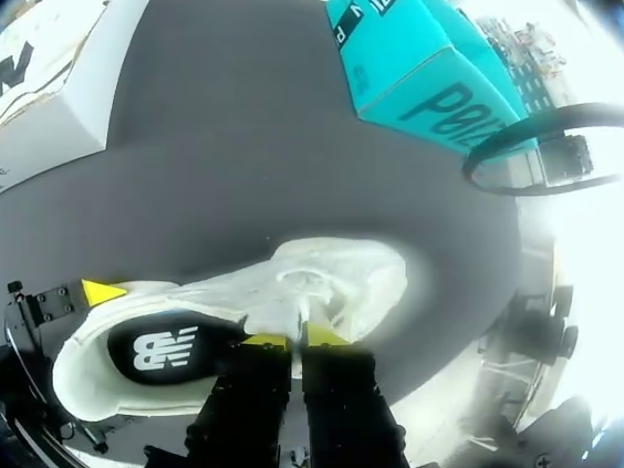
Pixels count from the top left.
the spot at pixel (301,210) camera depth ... 22.8 cm
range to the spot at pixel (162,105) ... 17.3 cm
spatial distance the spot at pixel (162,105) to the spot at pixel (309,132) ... 16.1 cm
